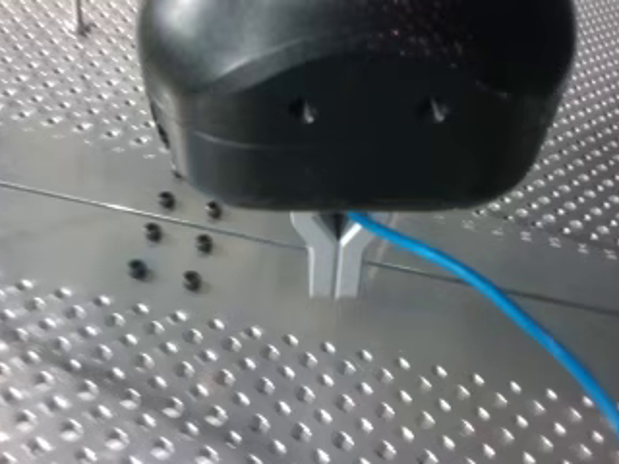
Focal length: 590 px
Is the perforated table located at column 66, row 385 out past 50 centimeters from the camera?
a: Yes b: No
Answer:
b: No
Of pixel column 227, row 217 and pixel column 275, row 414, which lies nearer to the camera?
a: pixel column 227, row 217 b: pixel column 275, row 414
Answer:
b: pixel column 275, row 414
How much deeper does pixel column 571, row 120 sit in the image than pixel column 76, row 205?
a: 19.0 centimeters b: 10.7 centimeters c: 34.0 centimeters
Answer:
a: 19.0 centimeters
